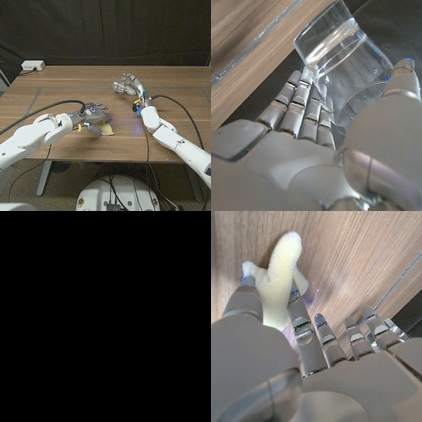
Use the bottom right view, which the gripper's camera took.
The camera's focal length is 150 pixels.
Question: Which one is farther, camera-wise: the surface at column 354, row 310 or the surface at column 241, row 236?
Answer: the surface at column 354, row 310

Question: I want the depth gap: how far behind the surface at column 304, row 261 is the surface at column 389, row 262? No need to be exact.
Answer: 0.11 meters

Question: Roughly how far is the surface at column 354, row 310 from the surface at column 389, row 262 in the actual scene? No need to be exact.
Answer: 0.11 meters

Question: Give me the direct distance from the surface at column 304, row 261 to the surface at column 246, row 218. No need to be exact.
Answer: 0.06 meters

Question: Out of the surface at column 320, row 265 and the surface at column 246, row 218, which is closer in?
Answer: the surface at column 246, row 218

Question: Distance of the surface at column 394, row 307 from the lens? No need to be exact.
Answer: 0.52 meters

